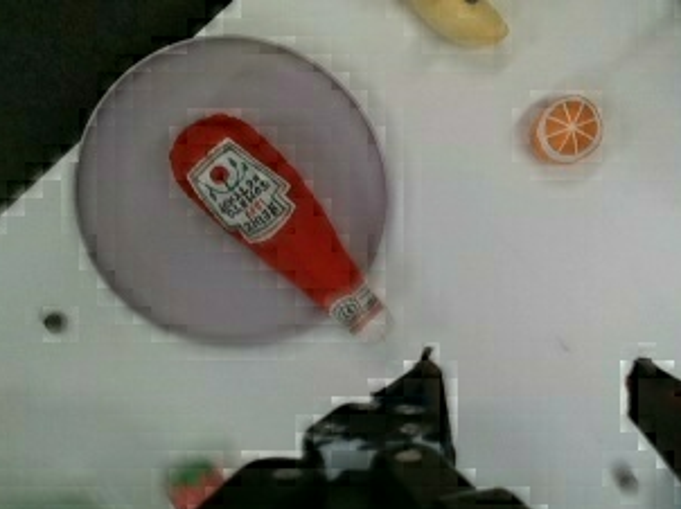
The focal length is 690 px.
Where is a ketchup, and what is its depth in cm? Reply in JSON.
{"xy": [278, 221], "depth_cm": 50.6}
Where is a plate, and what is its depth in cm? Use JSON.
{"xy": [136, 271], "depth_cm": 55.0}
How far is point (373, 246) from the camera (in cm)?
55.8
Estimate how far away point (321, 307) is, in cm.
55.6
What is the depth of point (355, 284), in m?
0.529
